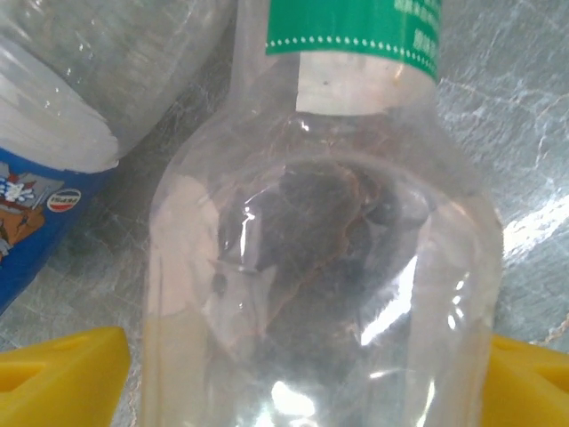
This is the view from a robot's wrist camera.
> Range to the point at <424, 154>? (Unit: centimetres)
Around 9.9 centimeters.
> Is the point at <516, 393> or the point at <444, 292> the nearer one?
The point at <516, 393>, I think.
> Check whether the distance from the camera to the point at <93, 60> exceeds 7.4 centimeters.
Yes.
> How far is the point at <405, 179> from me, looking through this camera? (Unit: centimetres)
The camera is 10.1 centimeters from the point at <405, 179>.
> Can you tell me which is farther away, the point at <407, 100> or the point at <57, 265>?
That's the point at <57, 265>.
